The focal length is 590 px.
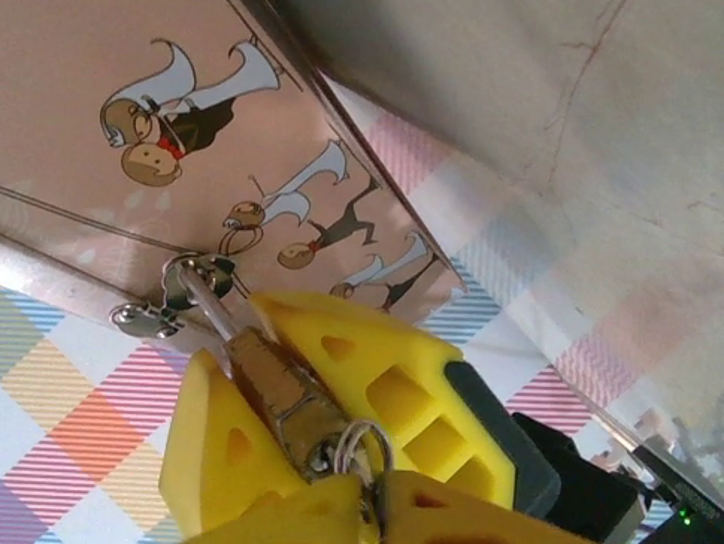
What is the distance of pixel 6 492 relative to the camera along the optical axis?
2.380ft

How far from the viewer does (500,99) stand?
12.2cm

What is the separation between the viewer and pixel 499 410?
0.113 meters

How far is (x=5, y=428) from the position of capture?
71.9 cm

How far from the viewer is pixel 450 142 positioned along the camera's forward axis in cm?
19.6

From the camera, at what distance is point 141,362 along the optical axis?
708mm

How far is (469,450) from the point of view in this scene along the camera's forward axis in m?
0.110

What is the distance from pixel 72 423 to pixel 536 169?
734 millimetres

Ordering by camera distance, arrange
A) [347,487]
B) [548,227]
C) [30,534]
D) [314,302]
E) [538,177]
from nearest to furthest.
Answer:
[347,487], [314,302], [538,177], [548,227], [30,534]

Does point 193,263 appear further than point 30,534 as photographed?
No

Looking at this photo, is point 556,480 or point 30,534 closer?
point 556,480

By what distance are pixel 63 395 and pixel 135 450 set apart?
0.111m

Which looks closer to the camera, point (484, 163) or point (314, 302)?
point (314, 302)

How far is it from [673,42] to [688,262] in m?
0.054

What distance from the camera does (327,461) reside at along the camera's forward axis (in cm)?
9.8

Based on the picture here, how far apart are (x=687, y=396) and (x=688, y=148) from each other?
0.466 ft

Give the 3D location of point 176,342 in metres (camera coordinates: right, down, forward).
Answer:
(-0.057, 0.022, 0.179)

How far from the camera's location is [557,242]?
17.6 centimetres

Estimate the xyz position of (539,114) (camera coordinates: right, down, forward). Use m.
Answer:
(0.033, -0.030, 0.110)

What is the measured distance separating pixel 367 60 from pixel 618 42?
147 millimetres

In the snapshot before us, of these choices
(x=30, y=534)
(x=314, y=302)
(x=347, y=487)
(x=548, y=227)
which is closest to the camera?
(x=347, y=487)

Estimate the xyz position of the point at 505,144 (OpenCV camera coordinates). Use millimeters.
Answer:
(35, -31, 144)

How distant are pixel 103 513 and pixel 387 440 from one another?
2.489 ft
